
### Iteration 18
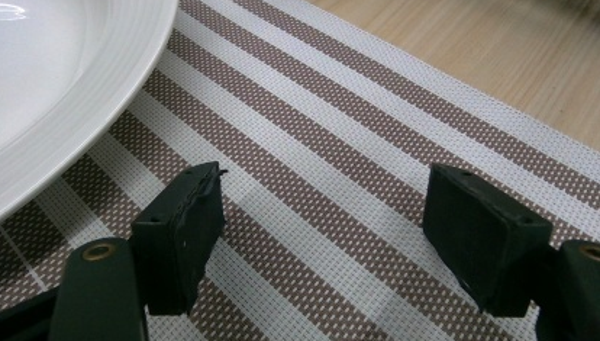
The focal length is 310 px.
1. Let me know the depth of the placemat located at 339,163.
11.6 centimeters
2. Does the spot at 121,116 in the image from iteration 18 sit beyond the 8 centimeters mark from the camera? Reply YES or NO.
YES
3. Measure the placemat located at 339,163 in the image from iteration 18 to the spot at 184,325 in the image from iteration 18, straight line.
7.2 centimeters

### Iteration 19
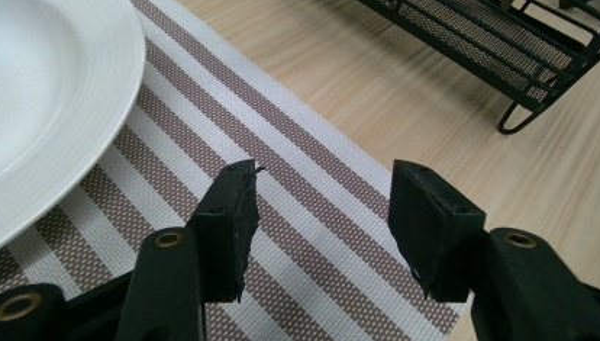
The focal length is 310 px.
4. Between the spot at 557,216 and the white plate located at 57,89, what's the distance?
27.0 centimeters

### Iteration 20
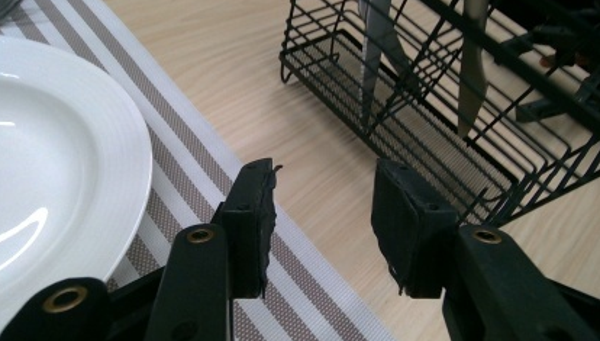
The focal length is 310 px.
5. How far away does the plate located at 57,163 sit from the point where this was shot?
19.3 centimeters
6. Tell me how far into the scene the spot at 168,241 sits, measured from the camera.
19.1 centimeters

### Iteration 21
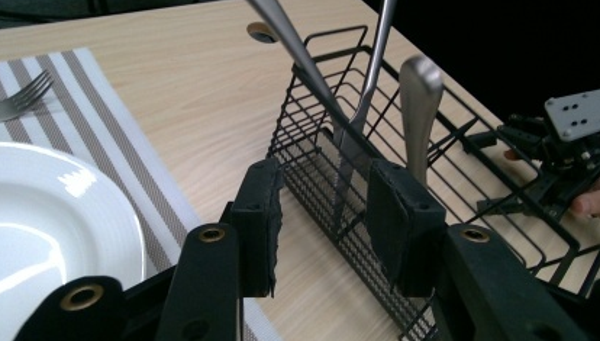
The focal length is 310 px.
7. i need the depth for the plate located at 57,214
22.4 centimeters
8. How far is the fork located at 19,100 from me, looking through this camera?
27.9 centimeters
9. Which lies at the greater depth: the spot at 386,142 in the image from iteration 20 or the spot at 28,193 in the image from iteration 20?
The spot at 386,142 in the image from iteration 20

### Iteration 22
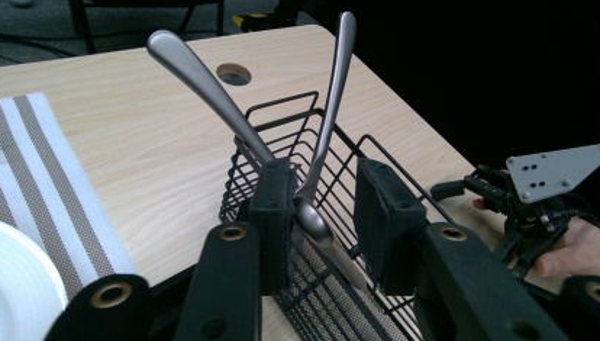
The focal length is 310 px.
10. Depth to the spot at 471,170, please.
47.8 centimeters
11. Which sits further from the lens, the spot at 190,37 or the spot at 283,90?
The spot at 190,37
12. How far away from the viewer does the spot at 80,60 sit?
37.3 centimeters

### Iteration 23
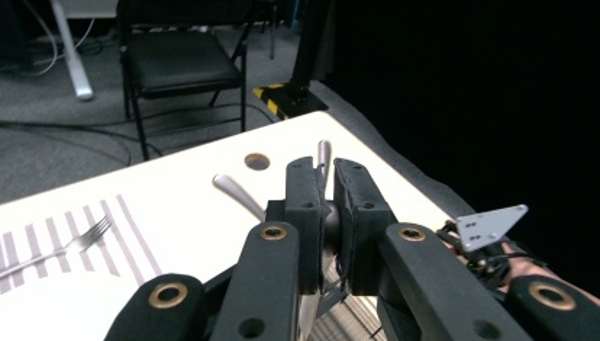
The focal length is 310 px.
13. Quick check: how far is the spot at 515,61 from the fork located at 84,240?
129.5 centimeters
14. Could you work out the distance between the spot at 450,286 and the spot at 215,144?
59.3 centimeters
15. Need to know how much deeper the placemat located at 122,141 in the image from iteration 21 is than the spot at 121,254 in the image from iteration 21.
8.0 centimeters
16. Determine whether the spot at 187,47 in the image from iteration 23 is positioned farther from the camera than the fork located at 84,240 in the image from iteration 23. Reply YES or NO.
YES
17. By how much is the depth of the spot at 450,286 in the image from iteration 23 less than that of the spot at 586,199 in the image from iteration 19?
12.3 centimeters
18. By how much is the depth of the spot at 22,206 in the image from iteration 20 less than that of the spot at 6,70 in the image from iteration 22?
15.5 centimeters
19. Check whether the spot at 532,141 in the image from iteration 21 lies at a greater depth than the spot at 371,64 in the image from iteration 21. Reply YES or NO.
YES
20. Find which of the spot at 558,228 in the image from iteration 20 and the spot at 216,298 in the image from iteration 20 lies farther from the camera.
The spot at 558,228 in the image from iteration 20
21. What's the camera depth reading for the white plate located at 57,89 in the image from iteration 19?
15.5 centimeters
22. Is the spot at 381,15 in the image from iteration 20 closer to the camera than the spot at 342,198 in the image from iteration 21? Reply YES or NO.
YES
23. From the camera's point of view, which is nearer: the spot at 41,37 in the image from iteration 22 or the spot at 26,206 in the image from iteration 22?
The spot at 26,206 in the image from iteration 22
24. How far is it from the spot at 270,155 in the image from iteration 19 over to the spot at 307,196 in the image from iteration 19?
2.9 centimeters
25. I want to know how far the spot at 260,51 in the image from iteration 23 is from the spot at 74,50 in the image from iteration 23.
118.2 centimeters
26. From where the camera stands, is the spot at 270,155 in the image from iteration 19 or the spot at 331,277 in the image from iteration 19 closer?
The spot at 331,277 in the image from iteration 19
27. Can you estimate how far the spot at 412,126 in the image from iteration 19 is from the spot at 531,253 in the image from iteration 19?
13.4 centimeters
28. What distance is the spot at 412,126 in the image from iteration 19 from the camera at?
18.8 centimeters
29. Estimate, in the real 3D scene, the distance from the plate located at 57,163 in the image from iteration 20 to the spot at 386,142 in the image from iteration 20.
22.6 centimeters
